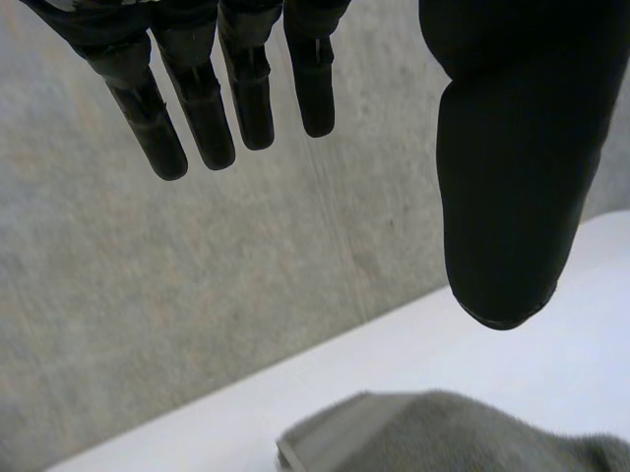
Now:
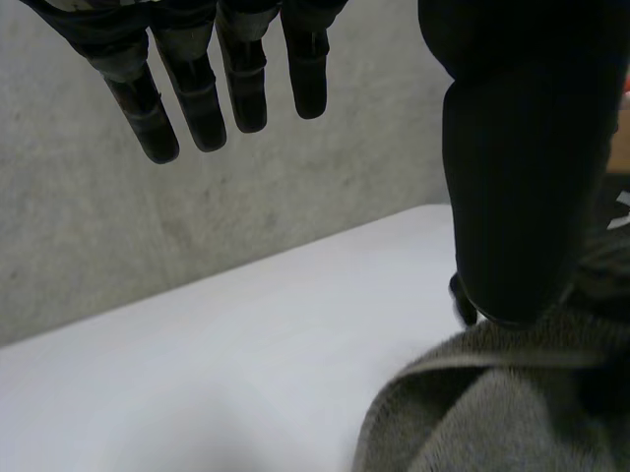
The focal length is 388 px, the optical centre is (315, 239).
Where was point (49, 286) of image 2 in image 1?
[262, 325]
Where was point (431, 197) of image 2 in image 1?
[613, 203]
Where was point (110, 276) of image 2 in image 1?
[311, 313]
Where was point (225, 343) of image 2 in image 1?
[480, 381]
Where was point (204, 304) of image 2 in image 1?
[416, 337]
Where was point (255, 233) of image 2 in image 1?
[437, 259]
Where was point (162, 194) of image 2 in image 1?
[352, 228]
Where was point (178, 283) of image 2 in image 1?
[370, 316]
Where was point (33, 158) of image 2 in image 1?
[247, 206]
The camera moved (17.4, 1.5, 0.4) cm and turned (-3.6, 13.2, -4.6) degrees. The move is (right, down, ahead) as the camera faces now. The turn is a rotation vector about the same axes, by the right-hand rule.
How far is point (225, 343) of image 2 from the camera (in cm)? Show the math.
Same point in image 1: (480, 381)
Lens distortion: small
Without the rotation = (480, 381) rotated by (3.6, -13.2, 4.6) degrees = (370, 354)
Disparity in x = 370 - 225 = 145 px
Pixels from centre = 370 - 315 = 55 px
Depth = (focal length × move right - pixels from centre × move ahead) / disparity = (388 × 17.4 - 55 × 0.4) / 145 = (6751.2 - 22) / 145 = 6729.2 / 145 = 46.4 cm
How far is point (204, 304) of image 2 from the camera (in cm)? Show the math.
Same point in image 1: (416, 337)
Lens distortion: small
Without the rotation = (416, 337) rotated by (3.6, -13.2, 4.6) degrees = (317, 313)
Disparity in x = 317 - 204 = 113 px
Pixels from centre = 317 - 315 = 2 px
Depth = (focal length × move right - pixels from centre × move ahead) / disparity = (388 × 17.4 - 2 × 0.4) / 113 = (6751.2 - 0.8) / 113 = 6750.4 / 113 = 59.7 cm
